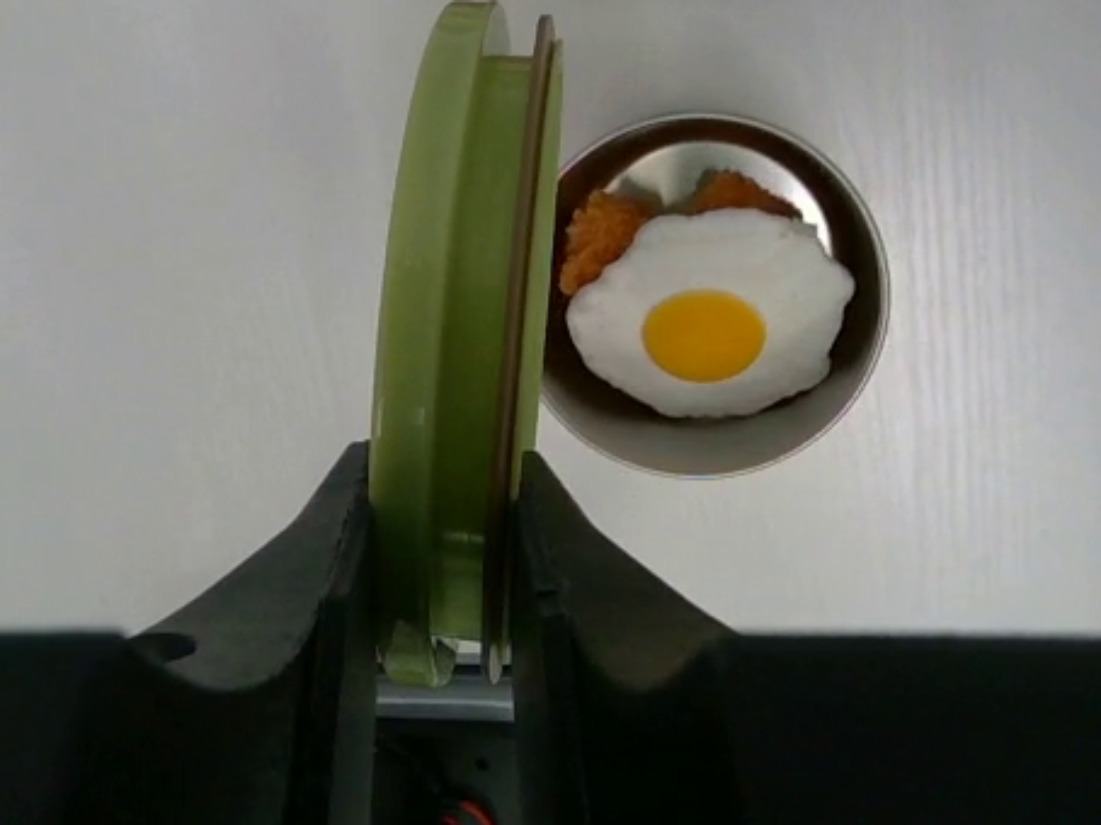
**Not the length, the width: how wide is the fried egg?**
8.7 centimetres

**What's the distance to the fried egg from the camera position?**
30.5 centimetres

